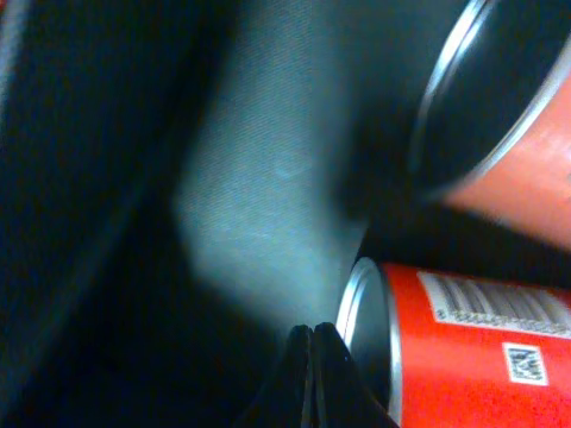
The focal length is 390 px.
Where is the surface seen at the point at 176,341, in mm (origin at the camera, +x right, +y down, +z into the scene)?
(-39, 46, 142)

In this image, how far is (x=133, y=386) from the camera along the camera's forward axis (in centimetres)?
14.3

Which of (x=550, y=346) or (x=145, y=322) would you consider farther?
(x=145, y=322)

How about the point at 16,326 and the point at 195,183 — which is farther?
the point at 195,183

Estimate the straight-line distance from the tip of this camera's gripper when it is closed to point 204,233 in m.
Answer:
0.06

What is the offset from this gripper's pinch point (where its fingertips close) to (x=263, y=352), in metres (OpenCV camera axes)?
(-0.013, 0.016, 0.047)

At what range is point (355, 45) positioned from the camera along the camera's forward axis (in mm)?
120

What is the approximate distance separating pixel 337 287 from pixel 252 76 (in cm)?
7.6

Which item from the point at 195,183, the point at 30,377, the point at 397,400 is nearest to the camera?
the point at 397,400

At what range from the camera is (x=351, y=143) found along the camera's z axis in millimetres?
126

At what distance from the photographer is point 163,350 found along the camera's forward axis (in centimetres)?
14.3

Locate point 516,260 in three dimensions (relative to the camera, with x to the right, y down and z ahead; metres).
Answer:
(0.082, 0.017, 0.132)

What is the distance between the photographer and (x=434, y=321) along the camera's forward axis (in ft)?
0.30

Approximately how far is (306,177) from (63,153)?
7.1 centimetres

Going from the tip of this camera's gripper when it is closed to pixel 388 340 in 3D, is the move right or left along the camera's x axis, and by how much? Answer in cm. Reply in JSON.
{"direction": "right", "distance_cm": 1.9}

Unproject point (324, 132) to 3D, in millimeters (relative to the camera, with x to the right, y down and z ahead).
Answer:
(13, -27, 126)

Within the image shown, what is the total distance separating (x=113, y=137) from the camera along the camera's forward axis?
0.312 feet

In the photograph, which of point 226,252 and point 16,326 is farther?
point 226,252

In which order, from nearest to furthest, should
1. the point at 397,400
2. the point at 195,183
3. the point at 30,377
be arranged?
the point at 397,400 < the point at 30,377 < the point at 195,183

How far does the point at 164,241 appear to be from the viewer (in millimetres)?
135

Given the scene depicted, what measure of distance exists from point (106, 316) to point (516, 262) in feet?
0.48

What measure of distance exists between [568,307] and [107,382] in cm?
15.1

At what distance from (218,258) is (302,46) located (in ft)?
0.25

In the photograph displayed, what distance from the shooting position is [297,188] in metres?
0.13

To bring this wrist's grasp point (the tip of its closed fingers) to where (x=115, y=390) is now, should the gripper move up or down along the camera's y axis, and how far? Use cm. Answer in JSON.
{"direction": "down", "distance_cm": 2.9}

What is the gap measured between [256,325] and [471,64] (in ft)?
0.36

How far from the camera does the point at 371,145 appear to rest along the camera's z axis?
0.13m
